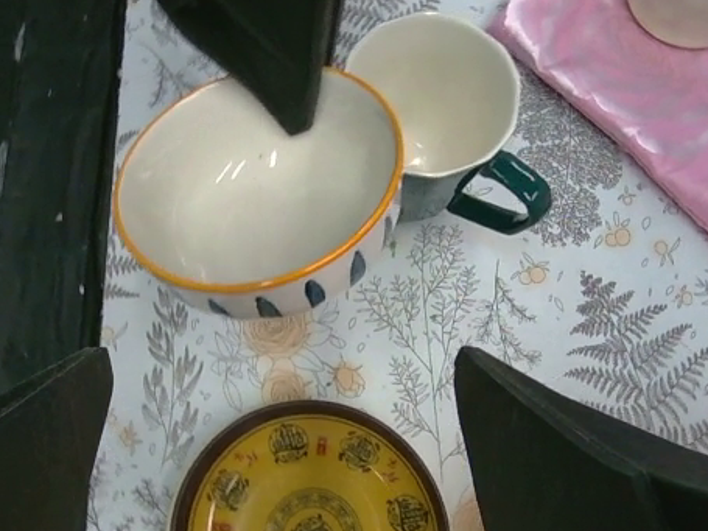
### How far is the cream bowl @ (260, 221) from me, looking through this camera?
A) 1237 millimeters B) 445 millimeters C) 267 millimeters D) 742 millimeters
C)

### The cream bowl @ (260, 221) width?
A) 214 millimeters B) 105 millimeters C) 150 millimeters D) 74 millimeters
B)

